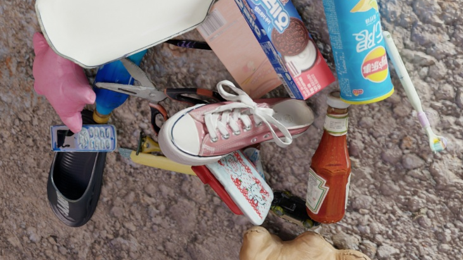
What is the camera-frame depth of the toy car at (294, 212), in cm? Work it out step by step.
Edge pixels: (272, 201), (319, 223)
Actual size across the line of sight ≈ 8.5 cm
Size in the image = √((319 - 272)² + (223 - 201)²) = 52 px
Focal length ≈ 580 px
Depth = focal length × actual size / size in the image = 580 × 8.5 / 52 = 94.8 cm
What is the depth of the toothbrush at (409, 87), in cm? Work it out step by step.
Edge pixels: (382, 32), (442, 151)
Actual size across the line of sight ≈ 18.4 cm
Size in the image = √((442 - 382)² + (151 - 32)²) = 133 px
Depth = focal length × actual size / size in the image = 580 × 18.4 / 133 = 80.2 cm
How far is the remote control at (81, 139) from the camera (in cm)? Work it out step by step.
Edge pixels: (50, 138), (116, 138)
Actual size across the line of sight ≈ 11.8 cm
Size in the image = 116 - 50 = 66 px
Depth = focal length × actual size / size in the image = 580 × 11.8 / 66 = 103.7 cm
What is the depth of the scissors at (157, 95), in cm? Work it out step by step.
Edge pixels: (94, 113), (220, 95)
Actual size across the line of sight ≈ 20.6 cm
Size in the image = √((220 - 94)² + (113 - 95)²) = 127 px
Depth = focal length × actual size / size in the image = 580 × 20.6 / 127 = 94.1 cm
